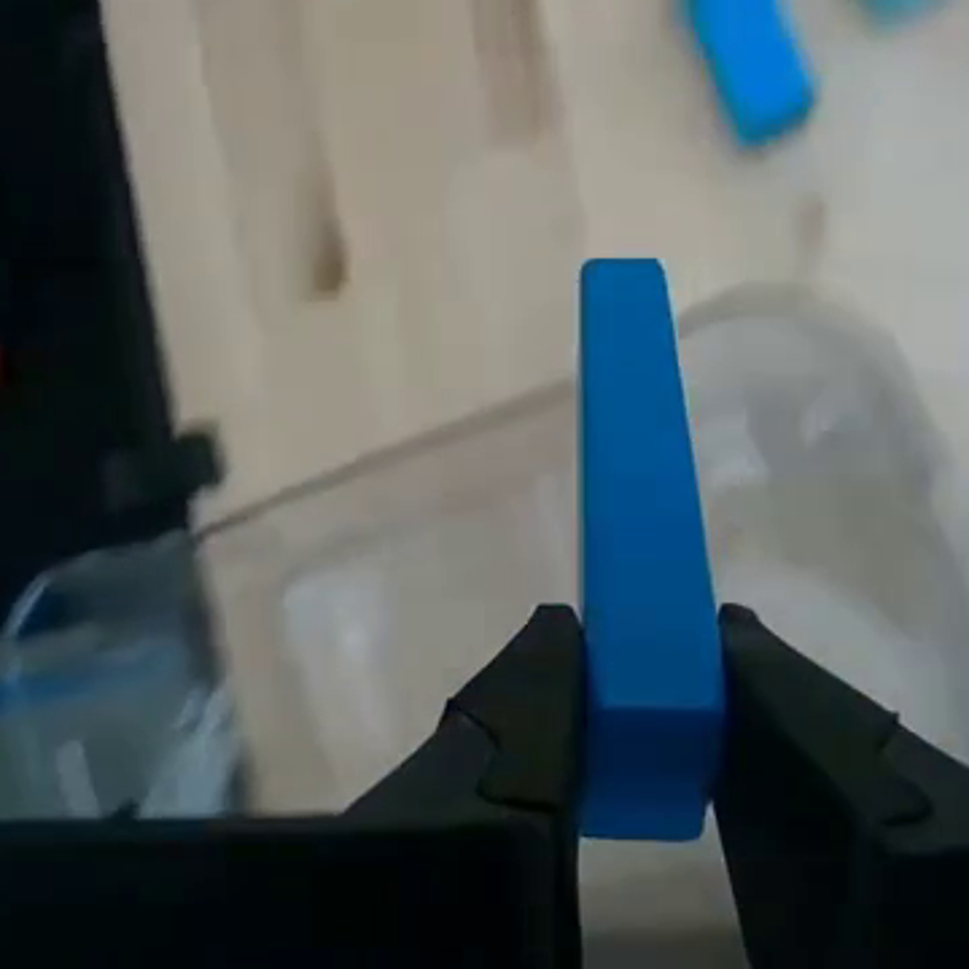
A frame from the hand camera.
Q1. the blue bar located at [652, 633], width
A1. Maybe 14 millimeters.

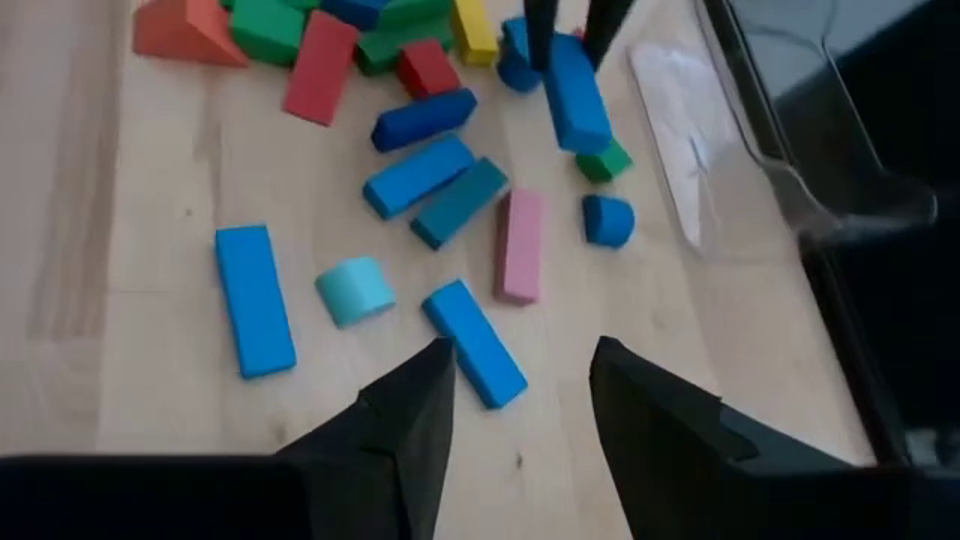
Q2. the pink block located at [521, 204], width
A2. Maybe 28 millimeters.

